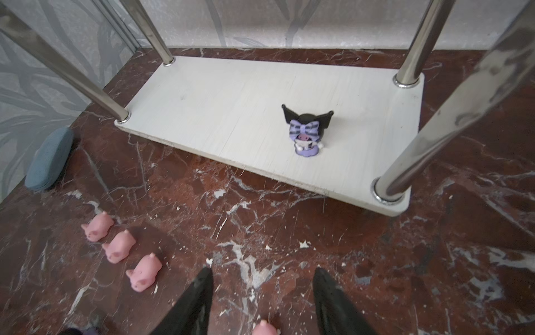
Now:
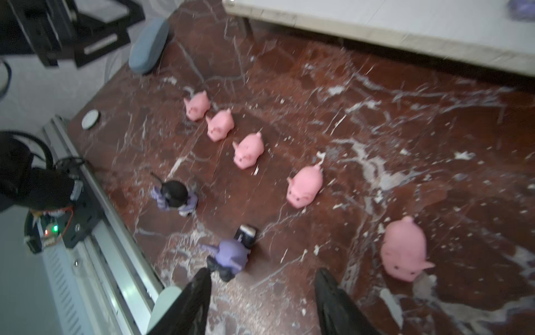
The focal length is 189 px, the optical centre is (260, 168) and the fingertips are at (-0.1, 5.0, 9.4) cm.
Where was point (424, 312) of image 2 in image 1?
out of view
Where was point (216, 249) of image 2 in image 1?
out of view
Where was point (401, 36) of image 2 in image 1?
[242, 165]
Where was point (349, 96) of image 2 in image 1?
[229, 198]
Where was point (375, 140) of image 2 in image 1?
[248, 240]
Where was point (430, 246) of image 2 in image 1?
[288, 334]
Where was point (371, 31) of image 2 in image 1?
[224, 159]
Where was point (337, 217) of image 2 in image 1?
[223, 325]
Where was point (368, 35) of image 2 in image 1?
[224, 160]
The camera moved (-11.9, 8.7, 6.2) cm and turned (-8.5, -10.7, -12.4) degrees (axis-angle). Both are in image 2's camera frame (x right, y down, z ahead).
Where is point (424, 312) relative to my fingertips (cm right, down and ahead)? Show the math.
In image 1: out of view, so can't triangulate
Depth by eye ~ 16.0 cm
Right of the camera ~ 14.0 cm
Down from the camera ~ 11.4 cm
Offset = (right, down, depth) - fingertips = (14.0, 11.4, 16.0) - (-0.1, 5.0, 9.4) = (14.1, 6.4, 6.6) cm
If I closed now, would that point be between the fingertips? no
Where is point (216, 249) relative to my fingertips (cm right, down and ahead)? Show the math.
In image 1: out of view, so can't triangulate
Depth by eye ~ 19.5 cm
Right of the camera ~ -4.5 cm
Down from the camera ~ 7.8 cm
Offset = (right, down, depth) - fingertips = (-4.5, 7.8, 19.5) - (-0.1, 5.0, 9.4) = (-4.4, 2.8, 10.1) cm
If I closed now, would that point be between the fingertips? no
